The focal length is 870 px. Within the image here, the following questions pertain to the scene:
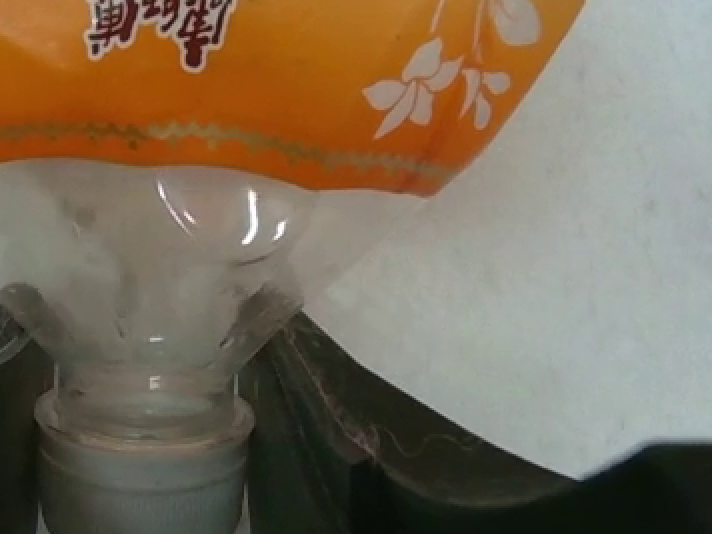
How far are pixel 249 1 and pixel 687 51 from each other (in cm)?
11.5

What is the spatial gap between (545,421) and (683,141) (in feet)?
0.187

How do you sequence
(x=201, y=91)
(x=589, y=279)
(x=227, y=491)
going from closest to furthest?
(x=201, y=91)
(x=227, y=491)
(x=589, y=279)

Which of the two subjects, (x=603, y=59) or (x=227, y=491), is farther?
(x=603, y=59)

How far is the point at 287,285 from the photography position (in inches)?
3.93

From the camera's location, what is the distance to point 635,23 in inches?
6.81

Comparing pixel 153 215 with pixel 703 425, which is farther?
pixel 703 425

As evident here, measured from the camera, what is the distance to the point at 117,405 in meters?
0.099

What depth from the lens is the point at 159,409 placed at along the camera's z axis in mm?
100

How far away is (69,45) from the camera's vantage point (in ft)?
0.263

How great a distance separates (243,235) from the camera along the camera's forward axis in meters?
0.093

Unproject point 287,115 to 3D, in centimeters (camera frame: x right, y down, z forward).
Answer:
(-0.7, -1.5, 8.9)

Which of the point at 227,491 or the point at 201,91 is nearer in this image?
the point at 201,91

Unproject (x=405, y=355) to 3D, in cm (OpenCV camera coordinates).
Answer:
(0.8, 1.6, 16.3)

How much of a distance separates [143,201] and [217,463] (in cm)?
3.3

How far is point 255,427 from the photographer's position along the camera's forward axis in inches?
4.69

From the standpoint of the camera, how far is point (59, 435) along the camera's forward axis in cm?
10.0

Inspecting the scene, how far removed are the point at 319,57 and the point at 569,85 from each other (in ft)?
0.308

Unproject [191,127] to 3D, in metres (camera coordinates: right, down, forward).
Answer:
(-0.017, -0.014, 0.086)

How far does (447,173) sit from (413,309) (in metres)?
0.063

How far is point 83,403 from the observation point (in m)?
0.099

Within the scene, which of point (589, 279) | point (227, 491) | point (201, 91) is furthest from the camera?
point (589, 279)

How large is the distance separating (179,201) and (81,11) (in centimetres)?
2.2
